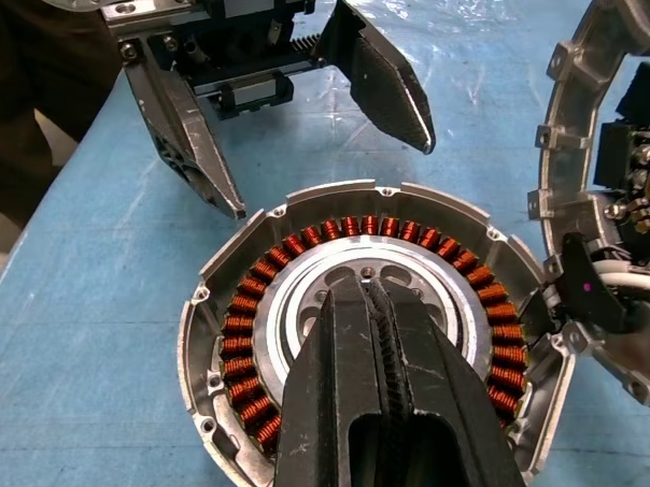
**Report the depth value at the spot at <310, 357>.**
Approx. 7.0 cm.

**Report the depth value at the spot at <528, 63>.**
Approx. 26.5 cm.

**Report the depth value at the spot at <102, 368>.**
Approx. 15.0 cm.

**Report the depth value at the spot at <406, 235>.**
Approx. 13.1 cm.

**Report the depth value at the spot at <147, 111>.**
Approx. 12.9 cm.

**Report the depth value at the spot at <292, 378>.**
Approx. 6.7 cm.

